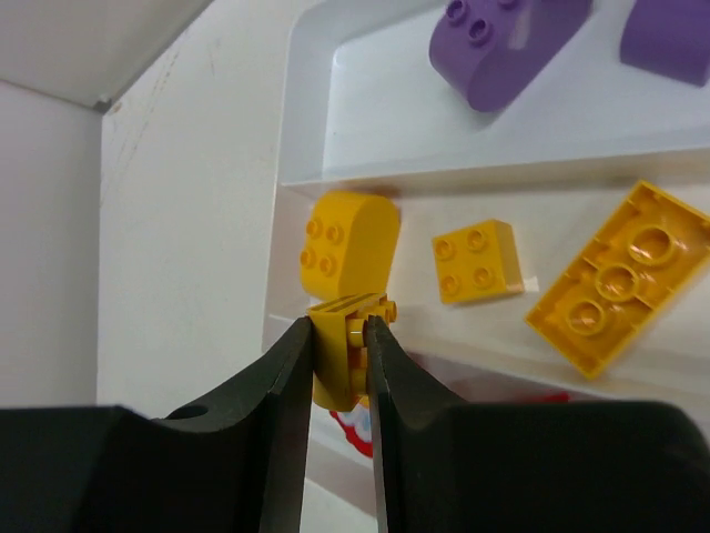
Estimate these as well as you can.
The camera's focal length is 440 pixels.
- Could you estimate how far the spot at pixel [171, 315] is from the camera? [meters] Digits only.
= 0.423
- What's the z-distance of the spot at pixel [547, 134] from the camera? [meters] Digits only.
= 0.190
- Which of the spot at pixel [138, 312] or the spot at pixel [568, 99] is the shorter distance from the camera?
= spot at pixel [568, 99]
- How far off is the spot at pixel [462, 92] from whoever took this picture? [meters] Digits only.
= 0.188
- The spot at pixel [208, 295] — depth? [meters] Digits only.
= 0.378
- So how far away from us is the spot at pixel [79, 201] in this picture? [meters] Digits only.
= 0.628
